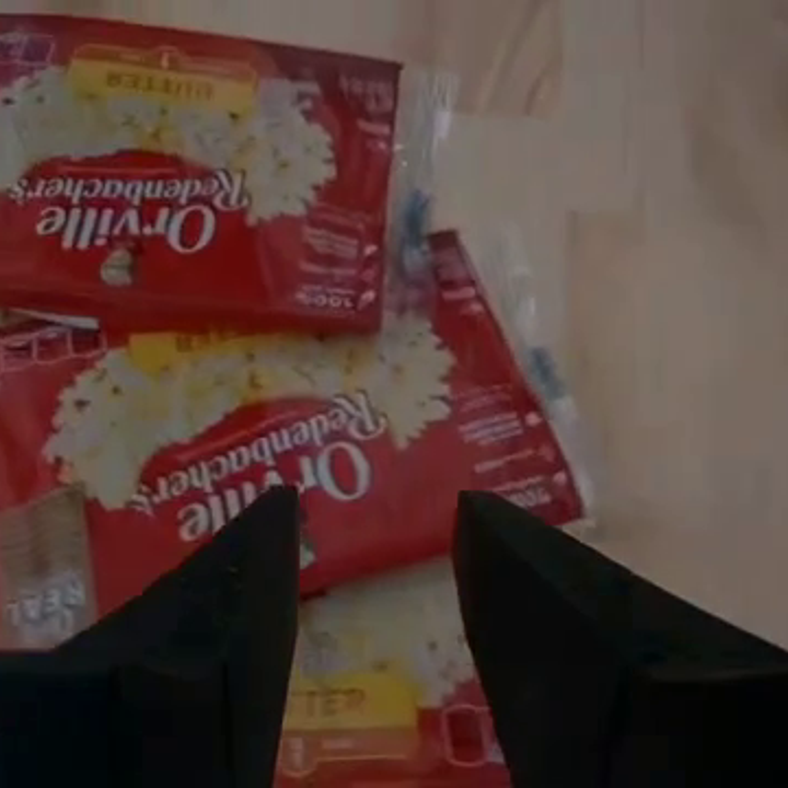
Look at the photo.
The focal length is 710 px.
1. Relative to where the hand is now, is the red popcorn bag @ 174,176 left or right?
left
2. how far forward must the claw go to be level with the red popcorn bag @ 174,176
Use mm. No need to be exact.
140 millimeters
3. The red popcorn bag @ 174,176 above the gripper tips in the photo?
yes
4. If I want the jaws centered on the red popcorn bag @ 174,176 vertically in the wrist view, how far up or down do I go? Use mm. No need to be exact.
46 millimeters up
